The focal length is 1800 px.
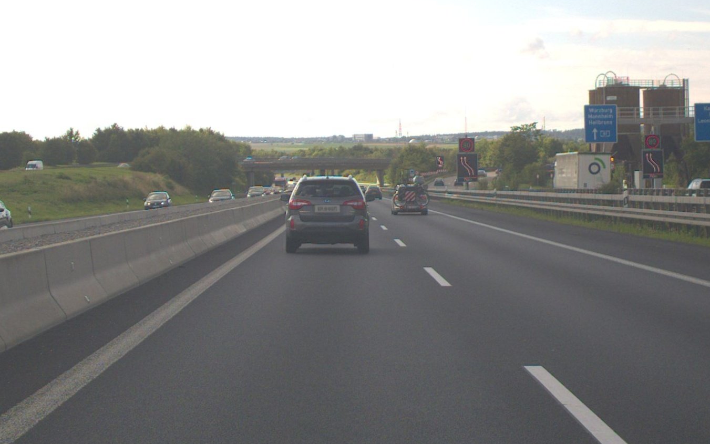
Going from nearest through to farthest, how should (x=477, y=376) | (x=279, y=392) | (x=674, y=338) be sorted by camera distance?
(x=279, y=392) → (x=477, y=376) → (x=674, y=338)

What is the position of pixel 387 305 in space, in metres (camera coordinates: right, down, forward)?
(0.41, 1.03, 22.58)

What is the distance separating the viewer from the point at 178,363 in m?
15.1

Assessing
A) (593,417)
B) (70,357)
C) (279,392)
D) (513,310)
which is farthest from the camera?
(513,310)

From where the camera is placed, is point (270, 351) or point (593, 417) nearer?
point (593, 417)

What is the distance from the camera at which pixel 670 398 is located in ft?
42.2

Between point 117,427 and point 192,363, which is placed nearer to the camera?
point 117,427

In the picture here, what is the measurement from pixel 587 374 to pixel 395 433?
369 cm

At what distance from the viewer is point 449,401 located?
1244cm

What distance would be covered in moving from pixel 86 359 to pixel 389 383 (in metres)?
3.23

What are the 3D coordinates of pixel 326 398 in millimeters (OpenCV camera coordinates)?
(-207, 1243, 12821)

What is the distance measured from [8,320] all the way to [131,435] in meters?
5.52

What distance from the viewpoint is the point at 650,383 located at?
45.4ft

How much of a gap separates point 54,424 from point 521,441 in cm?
300

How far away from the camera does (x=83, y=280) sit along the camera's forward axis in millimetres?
21023

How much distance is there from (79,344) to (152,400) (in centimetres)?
450

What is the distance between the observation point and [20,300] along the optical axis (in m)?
17.0

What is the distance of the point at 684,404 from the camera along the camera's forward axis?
41.1ft

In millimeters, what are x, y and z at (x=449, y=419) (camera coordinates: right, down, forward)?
(610, 1273, 11697)

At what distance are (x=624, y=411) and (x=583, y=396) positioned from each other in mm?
811

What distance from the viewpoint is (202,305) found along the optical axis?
2236cm

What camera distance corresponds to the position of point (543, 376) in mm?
14239

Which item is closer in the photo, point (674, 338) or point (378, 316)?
point (674, 338)
